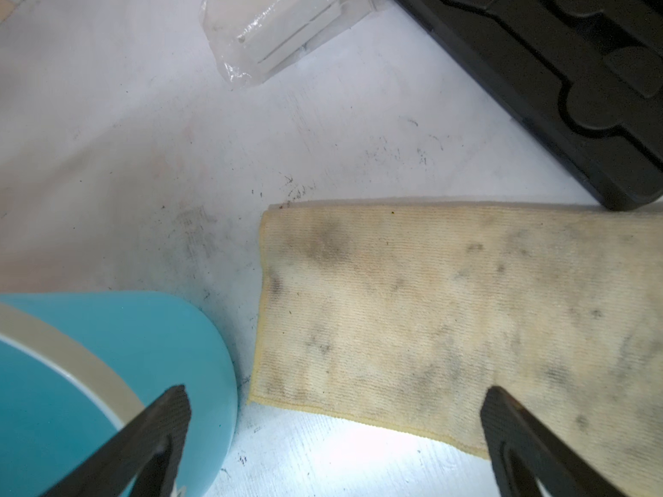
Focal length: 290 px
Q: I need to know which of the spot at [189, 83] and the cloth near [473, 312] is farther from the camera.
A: The spot at [189, 83] sits farther back.
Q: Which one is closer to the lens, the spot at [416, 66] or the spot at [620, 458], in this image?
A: That would be the spot at [620, 458].
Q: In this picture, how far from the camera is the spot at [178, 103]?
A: It's 0.287m away.
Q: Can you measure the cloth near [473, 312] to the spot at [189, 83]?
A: I get 0.320m.
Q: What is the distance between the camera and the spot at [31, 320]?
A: About 0.121m.
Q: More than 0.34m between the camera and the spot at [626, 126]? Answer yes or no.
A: no
